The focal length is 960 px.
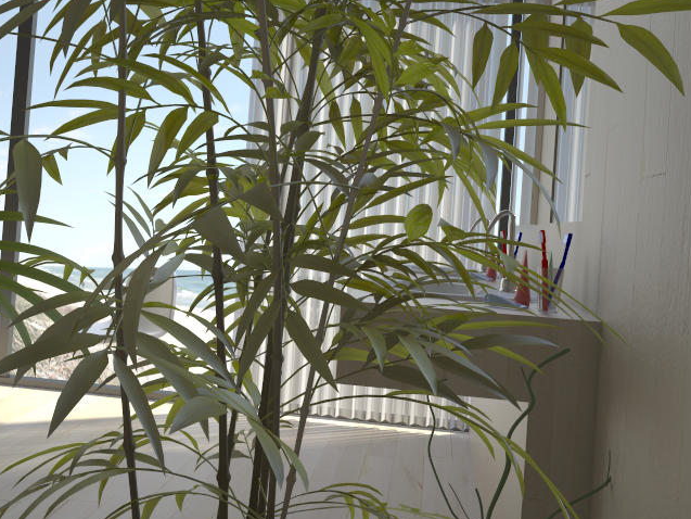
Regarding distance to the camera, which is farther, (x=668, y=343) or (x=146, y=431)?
(x=668, y=343)

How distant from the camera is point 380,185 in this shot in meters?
0.94

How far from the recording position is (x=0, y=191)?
3.32ft

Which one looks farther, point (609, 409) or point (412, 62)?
point (609, 409)

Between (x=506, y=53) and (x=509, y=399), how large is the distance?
0.31 meters

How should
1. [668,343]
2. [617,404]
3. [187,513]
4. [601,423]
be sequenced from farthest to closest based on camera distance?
[187,513] > [601,423] > [617,404] > [668,343]

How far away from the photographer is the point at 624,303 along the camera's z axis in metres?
1.78

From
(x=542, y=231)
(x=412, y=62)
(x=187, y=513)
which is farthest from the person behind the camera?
(x=187, y=513)

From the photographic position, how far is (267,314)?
2.64 ft

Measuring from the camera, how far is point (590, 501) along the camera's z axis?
2.01 metres

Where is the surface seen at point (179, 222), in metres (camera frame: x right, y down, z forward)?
(-0.12, -0.03, 0.69)

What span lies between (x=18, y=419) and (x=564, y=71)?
2.69m

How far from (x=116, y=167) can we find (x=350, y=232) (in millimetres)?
3698

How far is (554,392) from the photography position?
2010mm

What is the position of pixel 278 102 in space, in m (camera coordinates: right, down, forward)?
(-0.32, -0.75, 4.54)

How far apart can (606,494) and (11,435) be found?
105 inches

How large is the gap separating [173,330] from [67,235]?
14.4 meters

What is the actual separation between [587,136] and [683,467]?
3.83 ft

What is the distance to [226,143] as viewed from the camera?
1499 cm

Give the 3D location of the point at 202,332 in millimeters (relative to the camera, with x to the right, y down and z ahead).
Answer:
(-2255, 1149, 15086)

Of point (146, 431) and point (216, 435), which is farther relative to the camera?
point (216, 435)

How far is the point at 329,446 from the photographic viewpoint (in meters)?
4.09

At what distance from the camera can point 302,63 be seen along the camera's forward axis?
4579mm
